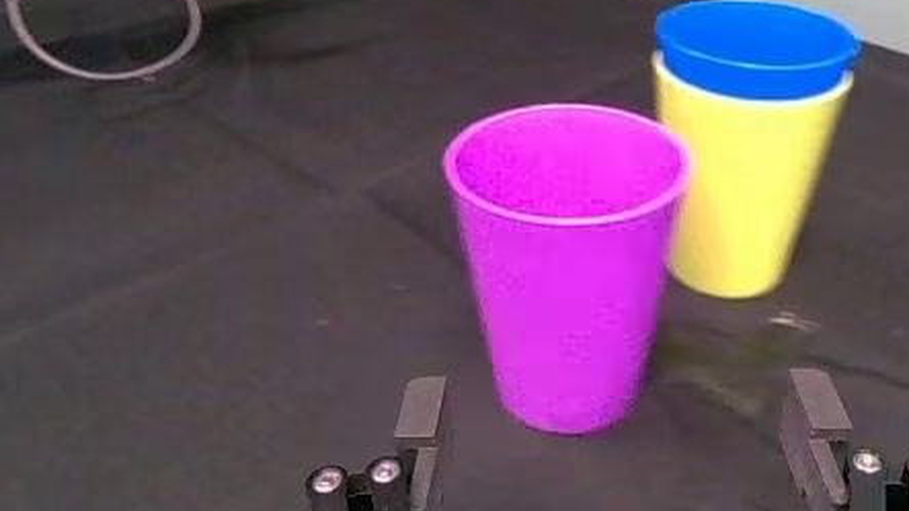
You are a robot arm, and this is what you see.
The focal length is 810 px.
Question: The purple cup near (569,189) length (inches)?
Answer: about 3.7 in

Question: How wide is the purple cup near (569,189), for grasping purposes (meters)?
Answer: about 0.055 m

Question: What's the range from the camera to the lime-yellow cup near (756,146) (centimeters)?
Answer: about 24.9 cm

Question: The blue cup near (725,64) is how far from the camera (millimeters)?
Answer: about 236 mm

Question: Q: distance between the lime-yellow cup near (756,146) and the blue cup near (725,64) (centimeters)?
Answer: about 2.9 cm

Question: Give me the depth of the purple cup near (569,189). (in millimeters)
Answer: about 254 mm

